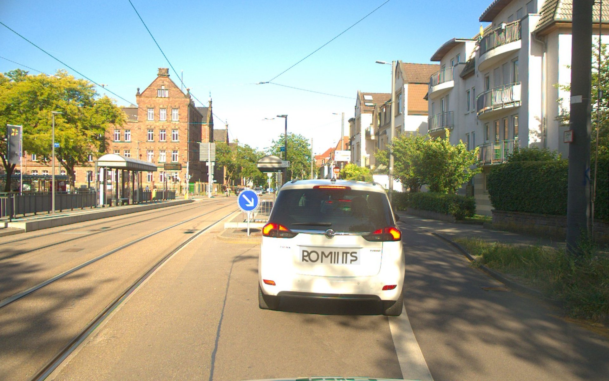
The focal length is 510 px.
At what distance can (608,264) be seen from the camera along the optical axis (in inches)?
242

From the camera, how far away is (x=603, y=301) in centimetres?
627

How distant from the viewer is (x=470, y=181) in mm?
34588

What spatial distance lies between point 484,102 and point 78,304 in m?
25.7

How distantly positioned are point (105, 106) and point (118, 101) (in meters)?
1.48

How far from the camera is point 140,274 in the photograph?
9.10 m

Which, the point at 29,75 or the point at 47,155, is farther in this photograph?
the point at 29,75

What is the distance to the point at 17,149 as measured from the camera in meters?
43.9

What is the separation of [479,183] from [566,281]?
24.9 meters

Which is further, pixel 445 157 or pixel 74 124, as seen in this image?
pixel 74 124

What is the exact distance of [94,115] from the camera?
55.9 metres

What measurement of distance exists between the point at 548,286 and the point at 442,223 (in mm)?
15305

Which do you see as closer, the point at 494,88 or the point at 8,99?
the point at 494,88

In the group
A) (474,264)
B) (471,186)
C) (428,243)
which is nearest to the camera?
(474,264)

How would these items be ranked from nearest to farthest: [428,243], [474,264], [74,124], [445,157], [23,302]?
[23,302] < [474,264] < [428,243] < [445,157] < [74,124]

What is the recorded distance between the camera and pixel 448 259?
11.8 m

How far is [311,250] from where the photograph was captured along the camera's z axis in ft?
19.4

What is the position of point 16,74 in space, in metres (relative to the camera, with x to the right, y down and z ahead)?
(-32.58, -12.02, 57.07)

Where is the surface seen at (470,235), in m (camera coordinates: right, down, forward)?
(5.27, 1.50, 16.74)

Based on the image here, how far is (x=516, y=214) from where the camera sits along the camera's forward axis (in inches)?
690

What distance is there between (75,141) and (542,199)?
46.3m

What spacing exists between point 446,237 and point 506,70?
14579 millimetres

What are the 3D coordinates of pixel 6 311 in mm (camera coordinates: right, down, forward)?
(-3804, 1487, 6428)
